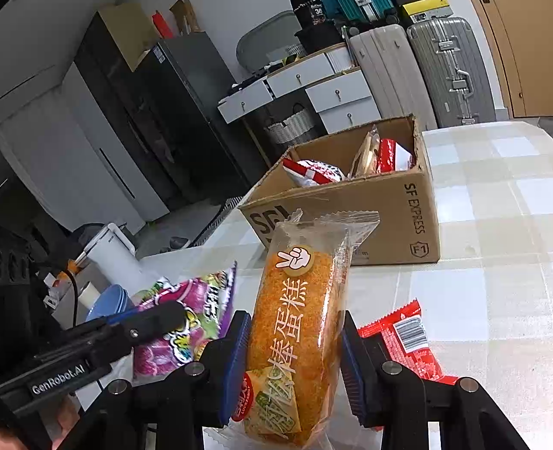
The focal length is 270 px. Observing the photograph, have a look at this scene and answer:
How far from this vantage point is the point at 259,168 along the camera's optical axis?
215.6cm

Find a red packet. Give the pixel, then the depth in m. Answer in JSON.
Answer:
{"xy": [408, 343], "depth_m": 0.166}

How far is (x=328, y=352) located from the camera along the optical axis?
95 millimetres

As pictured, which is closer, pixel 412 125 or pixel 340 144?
pixel 412 125

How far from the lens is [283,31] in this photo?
63.35 inches

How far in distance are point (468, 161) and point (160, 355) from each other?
0.452m

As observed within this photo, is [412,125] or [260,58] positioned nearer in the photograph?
[412,125]

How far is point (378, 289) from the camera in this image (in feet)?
0.780

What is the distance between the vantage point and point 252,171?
2.124m

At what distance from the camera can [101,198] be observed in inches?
124.07

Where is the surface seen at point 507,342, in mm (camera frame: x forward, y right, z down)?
(123, 170, 81)

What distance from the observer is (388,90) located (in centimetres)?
123.5

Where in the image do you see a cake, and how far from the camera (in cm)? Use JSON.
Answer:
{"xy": [301, 325], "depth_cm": 10.0}

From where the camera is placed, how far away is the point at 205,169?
7.405ft

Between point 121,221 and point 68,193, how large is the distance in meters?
0.938

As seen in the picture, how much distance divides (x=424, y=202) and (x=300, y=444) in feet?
0.648

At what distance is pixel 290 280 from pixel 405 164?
20.8 centimetres

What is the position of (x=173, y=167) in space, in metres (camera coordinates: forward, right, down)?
(2.536, -1.057, -0.602)

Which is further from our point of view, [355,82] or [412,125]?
[355,82]
